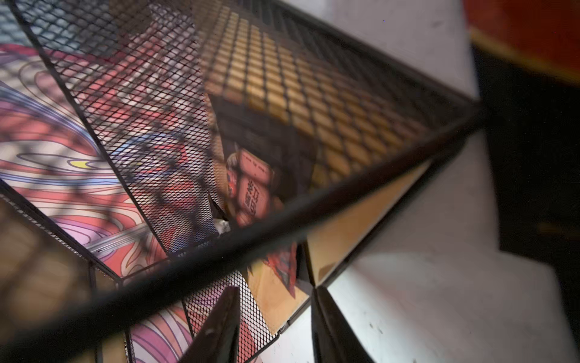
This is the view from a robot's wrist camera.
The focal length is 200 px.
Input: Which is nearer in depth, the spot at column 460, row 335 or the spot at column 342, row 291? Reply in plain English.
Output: Checking the spot at column 460, row 335 against the spot at column 342, row 291, the one with less depth is the spot at column 460, row 335.
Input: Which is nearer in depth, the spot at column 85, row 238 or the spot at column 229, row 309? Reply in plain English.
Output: Checking the spot at column 85, row 238 against the spot at column 229, row 309, the one with less depth is the spot at column 229, row 309.
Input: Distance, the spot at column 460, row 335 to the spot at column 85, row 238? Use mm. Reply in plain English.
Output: The straight-line distance between the spot at column 460, row 335 and the spot at column 85, row 238 is 904 mm.
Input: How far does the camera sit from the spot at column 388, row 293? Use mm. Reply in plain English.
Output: From the lens, the spot at column 388, row 293 is about 83 mm away.
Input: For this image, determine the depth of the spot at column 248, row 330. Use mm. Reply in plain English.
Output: The spot at column 248, row 330 is at a depth of 70 mm.
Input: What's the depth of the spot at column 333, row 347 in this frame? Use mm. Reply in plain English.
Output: Along the camera's viewing axis, the spot at column 333, row 347 is 65 mm out.
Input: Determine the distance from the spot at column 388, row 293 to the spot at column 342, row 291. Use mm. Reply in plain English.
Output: The direct distance between the spot at column 388, row 293 and the spot at column 342, row 291 works out to 33 mm.
